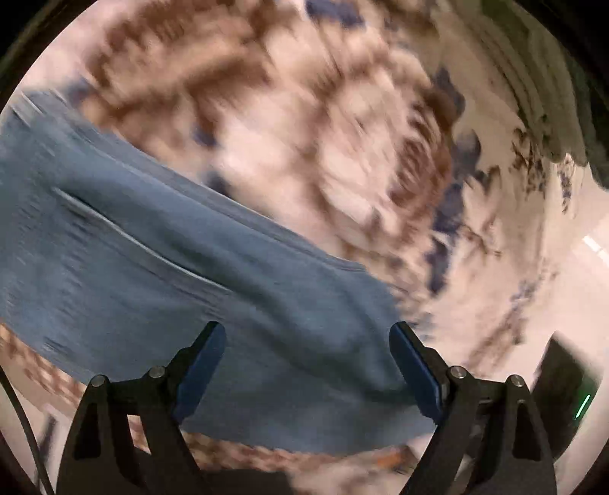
Is point (x=349, y=136) nearer the camera than point (x=216, y=83), or is it the reverse? Reply in plain English.
=> Looking at point (x=349, y=136) and point (x=216, y=83), the camera sits closer to point (x=216, y=83).
Where along the depth axis is point (x=412, y=293), counting from the camera? Reply in plain English.
=> Point (x=412, y=293) sits 23.0 cm from the camera.
Please compute the straight-line distance between the floral bedspread at (x=305, y=126) and point (x=333, y=72). Reply in plain English.
=> A string stretched from the floral bedspread at (x=305, y=126) to point (x=333, y=72) would measure 5.0 cm.
